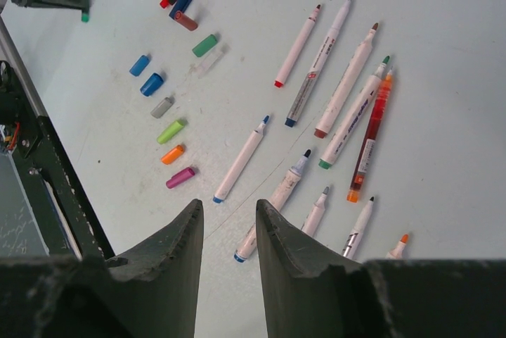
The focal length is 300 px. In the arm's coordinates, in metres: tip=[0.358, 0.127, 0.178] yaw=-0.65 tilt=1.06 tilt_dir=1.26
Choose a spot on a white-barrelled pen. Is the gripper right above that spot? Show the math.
White-barrelled pen: at (318, 211)
Going straight down, the gripper lands at: (316, 199)
Gap right in the picture ~ 0.001 m
Gap up in the picture ~ -0.011 m
Picture right, in the arm's axes = (cos(yaw), sin(yaw)) = (cos(-0.65), sin(-0.65)) = (0.796, -0.605)
Picture up, in the arm's axes = (-sin(yaw), cos(yaw)) = (0.605, 0.796)
Move = gap right * picture right + gap up * picture up = 0.001 * (0.796, -0.605) + (-0.011) * (0.605, 0.796) = (-0.006, -0.009) m
Target = tip + move = (0.358, 0.127) + (-0.006, -0.009) = (0.352, 0.118) m
Distance to move = sqrt((-0.006)**2 + (-0.009)**2) = 0.011 m
Lined up (within 0.02 m)? 0.011 < 0.02, so yes
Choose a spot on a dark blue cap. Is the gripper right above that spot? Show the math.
Dark blue cap: at (154, 82)
Going straight down, the gripper lands at: (316, 199)
Gap right in the picture ~ -0.205 m
Gap up in the picture ~ 0.152 m
Picture right, in the arm's axes = (cos(yaw), sin(yaw)) = (cos(-0.65), sin(-0.65)) = (0.796, -0.605)
Picture up, in the arm's axes = (-sin(yaw), cos(yaw)) = (0.605, 0.796)
Move = gap right * picture right + gap up * picture up = -0.205 * (0.796, -0.605) + 0.152 * (0.605, 0.796) = (-0.071, 0.245) m
Target = tip + move = (0.358, 0.127) + (-0.071, 0.245) = (0.287, 0.372) m
Distance to move = sqrt((-0.071)**2 + 0.245**2) = 0.255 m
Lined up (within 0.02 m)? 0.255 >= 0.02, so no
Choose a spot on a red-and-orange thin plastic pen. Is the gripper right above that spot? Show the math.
Red-and-orange thin plastic pen: at (365, 155)
Going straight down, the gripper lands at: (316, 199)
Gap right in the picture ~ 0.044 m
Gap up in the picture ~ 0.040 m
Picture right, in the arm's axes = (cos(yaw), sin(yaw)) = (cos(-0.65), sin(-0.65)) = (0.796, -0.605)
Picture up, in the arm's axes = (-sin(yaw), cos(yaw)) = (0.605, 0.796)
Move = gap right * picture right + gap up * picture up = 0.044 * (0.796, -0.605) + 0.040 * (0.605, 0.796) = (0.059, 0.005) m
Target = tip + move = (0.358, 0.127) + (0.059, 0.005) = (0.417, 0.132) m
Distance to move = sqrt(0.059**2 + 0.005**2) = 0.059 m
Lined up (within 0.02 m)? 0.059 >= 0.02, so no
